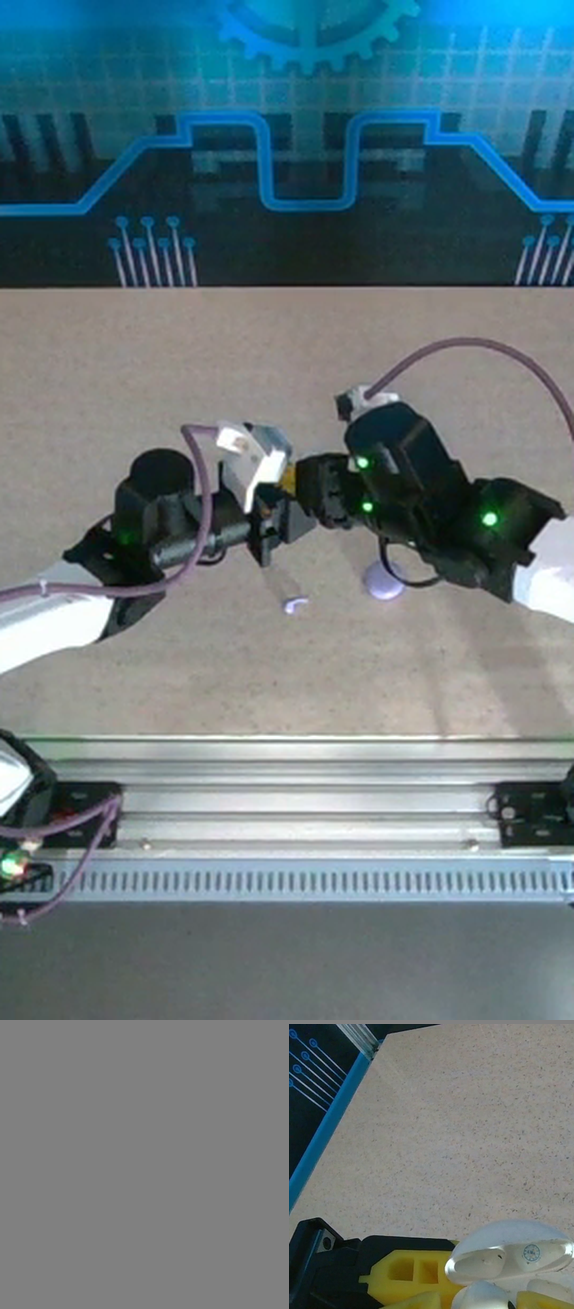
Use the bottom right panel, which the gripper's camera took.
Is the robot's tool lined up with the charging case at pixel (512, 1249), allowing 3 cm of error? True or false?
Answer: True.
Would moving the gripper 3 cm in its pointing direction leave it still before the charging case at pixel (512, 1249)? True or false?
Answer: False.
